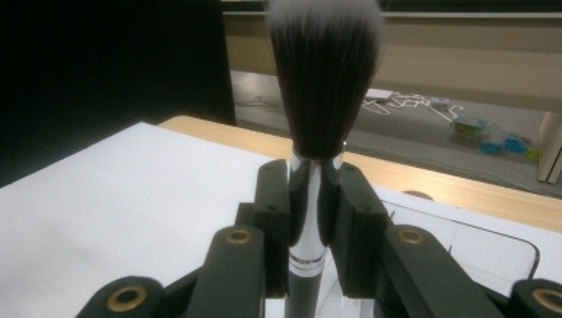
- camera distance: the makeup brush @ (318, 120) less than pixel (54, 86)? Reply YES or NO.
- YES
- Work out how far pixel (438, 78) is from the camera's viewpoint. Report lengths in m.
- I'd estimate 1.429m.
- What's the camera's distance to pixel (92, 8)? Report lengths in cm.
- 104.5cm, roughly.
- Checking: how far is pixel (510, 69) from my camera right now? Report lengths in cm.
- Roughly 127.0cm from the viewpoint.
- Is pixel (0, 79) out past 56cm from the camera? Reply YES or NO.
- YES
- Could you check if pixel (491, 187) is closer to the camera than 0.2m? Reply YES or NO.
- NO
